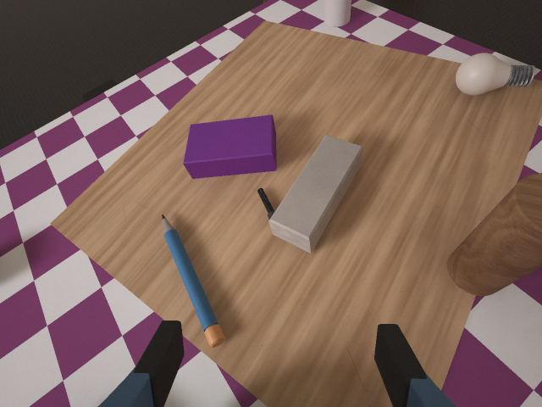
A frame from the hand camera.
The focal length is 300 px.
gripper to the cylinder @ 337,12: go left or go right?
right
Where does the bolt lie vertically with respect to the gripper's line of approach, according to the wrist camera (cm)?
up by 1.5 centimeters
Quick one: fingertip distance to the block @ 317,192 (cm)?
11.8 centimeters
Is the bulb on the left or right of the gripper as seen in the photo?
right
